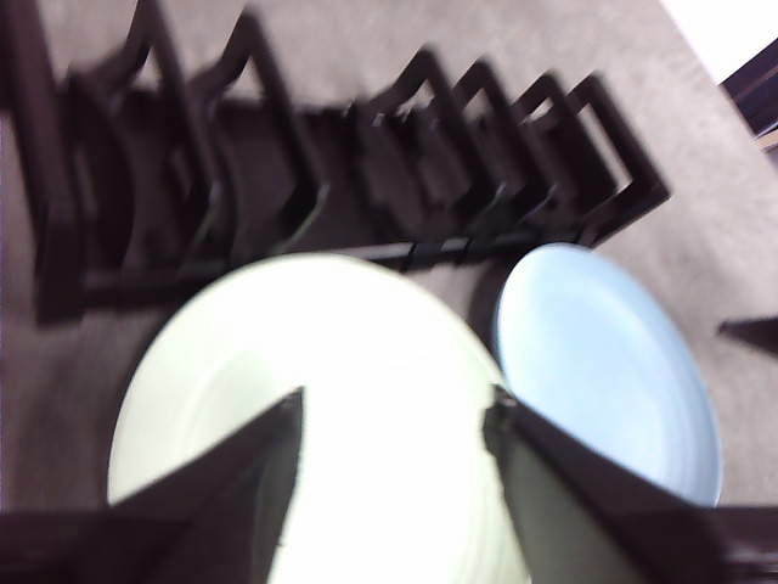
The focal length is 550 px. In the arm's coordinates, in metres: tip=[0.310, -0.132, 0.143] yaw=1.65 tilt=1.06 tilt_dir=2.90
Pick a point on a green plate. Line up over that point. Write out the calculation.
Green plate: at (317, 403)
Going straight down, the gripper lands at: (237, 525)
Error right in the image ~ 0.030 m
Error up in the image ~ 0.060 m
Image right, in the arm's axes = (cos(yaw), sin(yaw)) = (cos(1.65), sin(1.65)) = (-0.079, 0.997)
Image up, in the arm's axes = (-sin(yaw), cos(yaw)) = (-0.997, -0.079)
Move = error right * image right + error up * image up = 0.030 * (-0.079, 0.997) + 0.060 * (-0.997, -0.079) = (-0.062, 0.025) m
Target = tip + move = (0.310, -0.132) + (-0.062, 0.025) = (0.248, -0.107) m
Length of the move = sqrt((-0.062)**2 + 0.025**2) = 0.067 m
Lined up before moving (within 0.02 m)? 0.067 >= 0.02, so no
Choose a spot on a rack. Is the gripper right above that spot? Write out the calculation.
Rack: at (305, 159)
Going straight down, the gripper lands at: (237, 525)
Error right in the image ~ -0.017 m, ignoring height (the point only appears right of the landing spot because of the viewpoint)
Error up in the image ~ 0.130 m
Image right, in the arm's axes = (cos(yaw), sin(yaw)) = (cos(1.65), sin(1.65)) = (-0.079, 0.997)
Image up, in the arm's axes = (-sin(yaw), cos(yaw)) = (-0.997, -0.079)
Move = error right * image right + error up * image up = -0.017 * (-0.079, 0.997) + 0.130 * (-0.997, -0.079) = (-0.128, -0.027) m
Target = tip + move = (0.310, -0.132) + (-0.128, -0.027) = (0.182, -0.159) m
Length of the move = sqrt((-0.128)**2 + (-0.027)**2) = 0.131 m
Lined up (within 0.02 m)? 0.131 >= 0.02, so no
